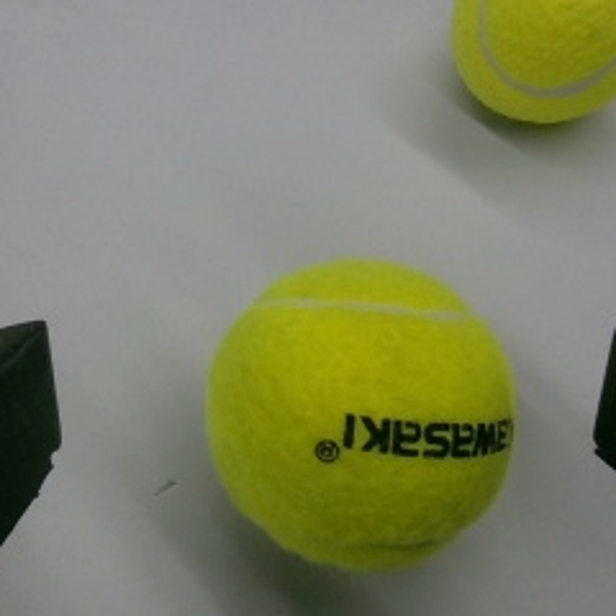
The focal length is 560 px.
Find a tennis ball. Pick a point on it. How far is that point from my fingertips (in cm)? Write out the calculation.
Where the fingertips would meet: at (323, 340), depth ≈ 11.2 cm
Tennis ball: at (360, 391), depth ≈ 9.7 cm
Ahead = object depth − fingertip depth = 9.7 − 11.2 = -1.5 cm
Right of the fingertips ≈ 0.5 cm
Down from the fingertips ≈ 0.8 cm
Total distance = √(ahead² + right² + down²) = √((-1.5)² + 0.5² + 0.8²) = 1.8 cm
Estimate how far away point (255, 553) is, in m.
0.14
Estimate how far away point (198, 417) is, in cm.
16.1
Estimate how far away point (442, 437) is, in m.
0.10
